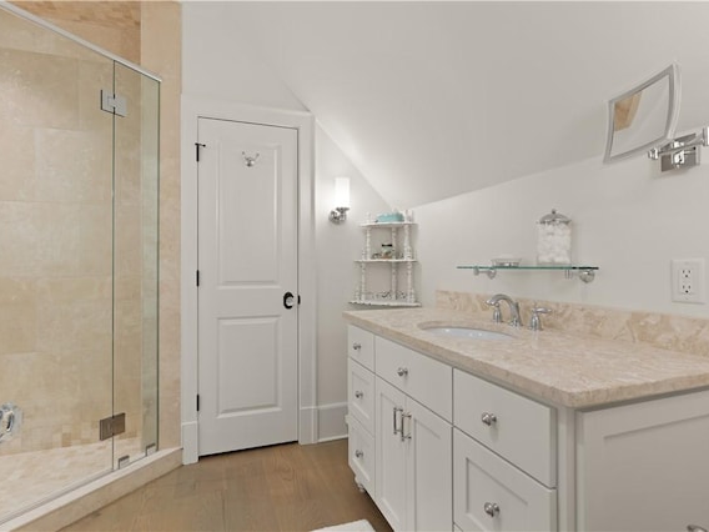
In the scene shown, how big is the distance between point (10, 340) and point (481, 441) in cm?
255

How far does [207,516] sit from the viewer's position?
1.89m

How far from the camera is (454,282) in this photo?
2.29m

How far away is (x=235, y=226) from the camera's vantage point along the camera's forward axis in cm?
253

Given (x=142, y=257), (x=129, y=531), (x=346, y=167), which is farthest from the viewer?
(x=346, y=167)

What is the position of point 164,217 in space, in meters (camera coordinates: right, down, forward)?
(-1.12, -0.28, 2.37)

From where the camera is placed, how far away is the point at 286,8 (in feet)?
7.02

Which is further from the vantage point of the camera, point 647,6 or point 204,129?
point 204,129

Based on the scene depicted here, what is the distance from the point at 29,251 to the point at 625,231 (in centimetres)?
286

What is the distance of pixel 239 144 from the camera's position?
2.54 meters

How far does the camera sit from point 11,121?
7.21 ft

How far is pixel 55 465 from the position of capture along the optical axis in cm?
211

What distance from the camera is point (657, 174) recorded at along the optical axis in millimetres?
1266

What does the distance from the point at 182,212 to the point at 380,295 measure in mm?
1380

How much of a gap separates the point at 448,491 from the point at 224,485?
4.64ft

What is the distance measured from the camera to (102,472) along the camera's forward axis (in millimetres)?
2058

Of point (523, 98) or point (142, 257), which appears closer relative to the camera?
point (523, 98)

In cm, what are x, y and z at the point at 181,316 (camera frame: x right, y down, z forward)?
(-103, 30, 240)

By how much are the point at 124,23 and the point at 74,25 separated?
1.04ft

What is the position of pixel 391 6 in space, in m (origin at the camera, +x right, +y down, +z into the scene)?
(0.14, -1.02, 1.59)

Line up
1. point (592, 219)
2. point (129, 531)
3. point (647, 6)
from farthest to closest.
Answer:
point (129, 531)
point (592, 219)
point (647, 6)

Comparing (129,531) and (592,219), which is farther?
(129,531)

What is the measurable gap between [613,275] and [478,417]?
73 cm
